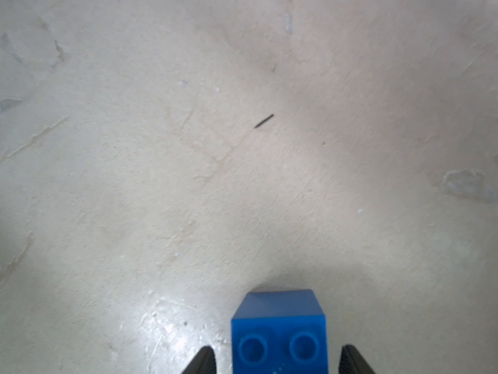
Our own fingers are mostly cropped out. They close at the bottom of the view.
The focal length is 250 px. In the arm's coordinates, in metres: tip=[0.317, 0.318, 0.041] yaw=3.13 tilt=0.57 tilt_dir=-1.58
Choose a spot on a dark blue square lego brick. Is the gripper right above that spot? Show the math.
Dark blue square lego brick: at (279, 359)
Going straight down, the gripper lands at: (279, 364)
Offset right in the picture ≈ 0.001 m
Offset up in the picture ≈ 0.007 m
Picture right, in the arm's axes = (cos(yaw), sin(yaw)) = (cos(3.13), sin(3.13)) = (-1.000, 0.012)
Picture up, in the arm's axes = (-sin(yaw), cos(yaw)) = (-0.012, -1.000)
Move = offset right × picture right + offset up × picture up = 0.001 × (-1.000, 0.012) + 0.007 × (-0.012, -1.000) = (-0.001, -0.007) m
Target = tip + move = (0.317, 0.318) + (-0.001, -0.007) = (0.316, 0.311) m
Distance to move = √((-0.001)² + (-0.007)²) = 0.007 m
Lined up (within 0.02 m)? 0.007 < 0.02, so yes
